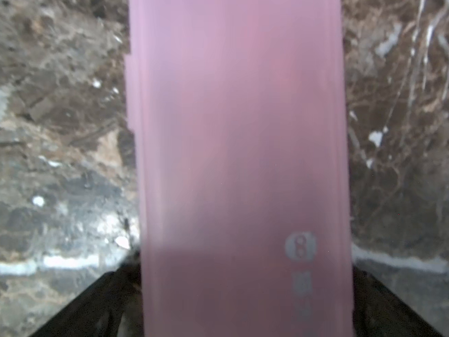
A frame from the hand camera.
aim check on the outer pink case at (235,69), tolerance 1.7 inches
(Y/N) Answer: N
Estimate depth: the outer pink case. In inches, please. Answer: 3.8
